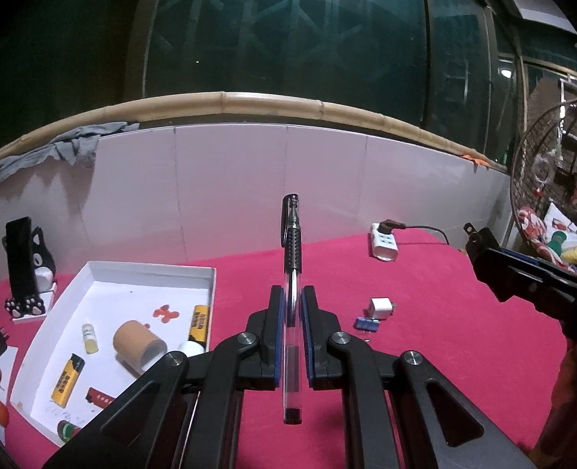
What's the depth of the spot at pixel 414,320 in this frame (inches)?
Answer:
12.2 in
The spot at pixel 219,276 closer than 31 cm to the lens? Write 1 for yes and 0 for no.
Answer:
0
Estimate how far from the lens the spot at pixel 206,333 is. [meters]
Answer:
0.265 m
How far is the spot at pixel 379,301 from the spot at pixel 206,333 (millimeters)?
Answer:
241 mm
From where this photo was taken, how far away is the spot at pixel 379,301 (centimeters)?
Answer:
31.4 cm
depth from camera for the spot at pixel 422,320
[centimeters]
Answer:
30.7 cm
